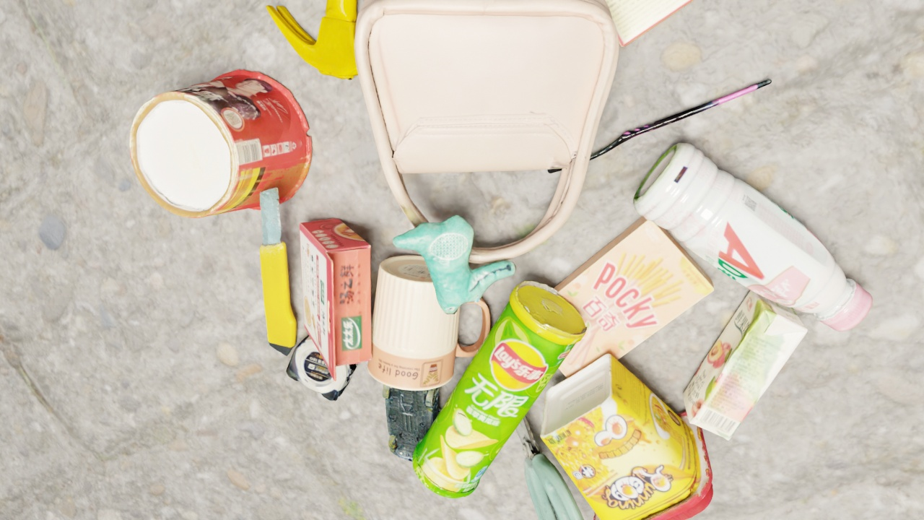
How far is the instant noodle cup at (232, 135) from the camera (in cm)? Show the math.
Edge pixels: (128, 145), (312, 146)
Actual size ≈ 17.0 cm
Apparent size = √((312 − 128)² + (146 − 145)²) = 184 px
Focal length ≈ 660 px
Distance from the camera = focal length × actual size / apparent size = 660 × 17.0 / 184 = 61.0 cm
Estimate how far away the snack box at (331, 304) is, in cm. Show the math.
Edge pixels: (327, 218), (332, 371)
Actual size ≈ 14.3 cm
Apparent size = √((332 − 327)² + (371 − 218)²) = 153 px
Distance from the camera = focal length × actual size / apparent size = 660 × 14.3 / 153 = 61.7 cm
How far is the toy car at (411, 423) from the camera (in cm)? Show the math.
Edge pixels: (410, 390), (410, 460)
Actual size ≈ 7.3 cm
Apparent size = 460 − 390 = 70 px
Distance from the camera = focal length × actual size / apparent size = 660 × 7.3 / 70 = 68.8 cm
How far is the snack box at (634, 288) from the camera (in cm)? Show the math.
Edge pixels: (559, 371), (694, 261)
Actual size ≈ 15.7 cm
Apparent size = √((694 − 559)² + (371 − 261)²) = 174 px
Distance from the camera = focal length × actual size / apparent size = 660 × 15.7 / 174 = 59.6 cm
